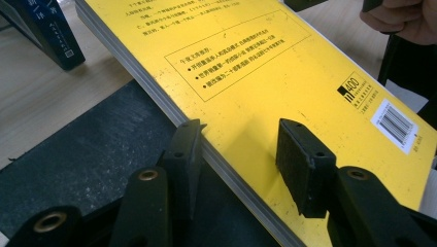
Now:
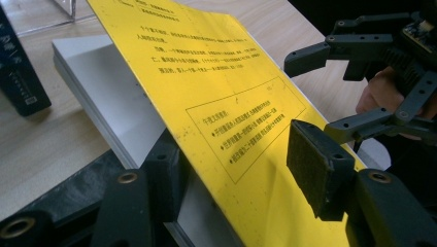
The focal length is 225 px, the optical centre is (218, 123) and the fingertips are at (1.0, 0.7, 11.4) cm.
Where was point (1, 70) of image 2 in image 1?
[43, 20]
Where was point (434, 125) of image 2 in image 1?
out of view
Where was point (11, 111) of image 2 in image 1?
[56, 69]
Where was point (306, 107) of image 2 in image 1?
[311, 34]
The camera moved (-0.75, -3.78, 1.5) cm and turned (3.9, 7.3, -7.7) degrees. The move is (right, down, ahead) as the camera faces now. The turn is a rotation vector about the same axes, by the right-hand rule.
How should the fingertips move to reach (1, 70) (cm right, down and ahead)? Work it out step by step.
In image 1: (43, 20)
Lens distortion: small
Corrected for the turn = (43, 20) rotated by (-3.9, -7.3, 7.7) degrees = (16, 2)
Shift in y = 2 − 70 = -68 px
Pixels from centre = 2 − 123 = -121 px
Depth = (focal length × move down − pixels from centre × move ahead) ÷ shift = (225 × (-3.78) − (-121) × 1.5) ÷ (-68) = (-850.5 − (-181.5)) ÷ (-68) = -669 ÷ (-68) = 9.8 cm
Right of the camera = (x − centre x) × depth ÷ focal length = (1 − 218) × 9.8 ÷ 225 = -9.5 cm
Down from the camera = (y − centre y) × depth ÷ focal length = (70 − 123) × 9.8 ÷ 225 = -2.3 cm
Offset = (right, down, depth) − fingertips = (-9.5, -2.3, 9.8) − (1.0, 0.7, 11.4) = (-10.5, -3.0, -1.6) cm
Would closing now pinch that exact spot? no
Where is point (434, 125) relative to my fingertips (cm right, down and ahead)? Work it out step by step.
In image 1: out of view, so can't triangulate
Estimated depth ≈ 13.9 cm
Right of the camera ≈ 13.5 cm
Down from the camera ≈ 0.1 cm
Offset = (right, down, depth) − fingertips = (13.5, 0.1, 13.9) − (1.0, 0.7, 11.4) = (12.5, -0.6, 2.5) cm
Would closing now pinch that exact spot? no
